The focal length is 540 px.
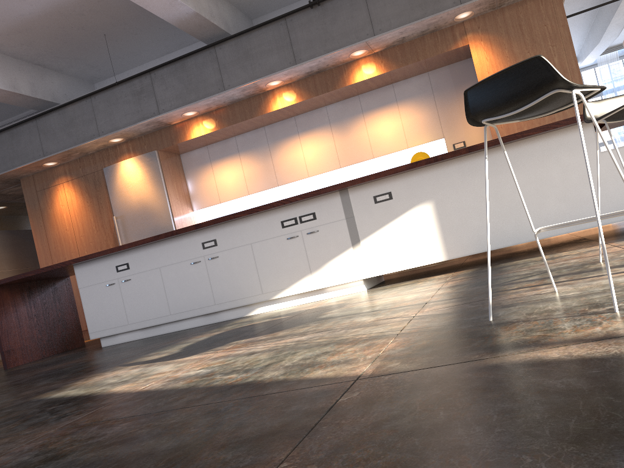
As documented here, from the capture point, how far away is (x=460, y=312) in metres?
2.26

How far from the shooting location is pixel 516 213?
4.33 metres

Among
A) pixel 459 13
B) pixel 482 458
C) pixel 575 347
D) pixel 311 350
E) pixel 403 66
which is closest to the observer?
pixel 482 458

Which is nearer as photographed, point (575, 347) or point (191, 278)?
point (575, 347)

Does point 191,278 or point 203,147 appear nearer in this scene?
point 191,278

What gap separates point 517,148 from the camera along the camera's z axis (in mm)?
4300

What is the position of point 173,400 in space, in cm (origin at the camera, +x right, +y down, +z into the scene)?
(-55, 53, 185)

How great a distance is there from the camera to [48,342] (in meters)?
6.44

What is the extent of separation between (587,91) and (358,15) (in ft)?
16.1

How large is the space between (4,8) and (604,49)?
12.1 metres

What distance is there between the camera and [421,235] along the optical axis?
4.57 m

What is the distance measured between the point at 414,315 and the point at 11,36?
6751 millimetres

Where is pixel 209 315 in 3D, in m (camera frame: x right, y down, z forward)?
(-1.23, 0.69, 5.29)

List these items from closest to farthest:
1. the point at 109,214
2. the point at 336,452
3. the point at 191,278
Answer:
1. the point at 336,452
2. the point at 191,278
3. the point at 109,214

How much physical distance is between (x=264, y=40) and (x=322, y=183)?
213 centimetres

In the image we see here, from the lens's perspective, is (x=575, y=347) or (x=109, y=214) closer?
(x=575, y=347)

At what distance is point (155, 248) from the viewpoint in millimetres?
5366

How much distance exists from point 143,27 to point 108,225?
9.45 ft

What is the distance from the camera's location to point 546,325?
5.38 ft

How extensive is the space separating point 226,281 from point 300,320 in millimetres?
1788

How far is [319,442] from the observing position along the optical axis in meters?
1.07

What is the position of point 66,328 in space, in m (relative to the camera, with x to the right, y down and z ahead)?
(-3.35, 1.04, 6.74)

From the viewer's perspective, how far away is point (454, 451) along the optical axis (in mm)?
869
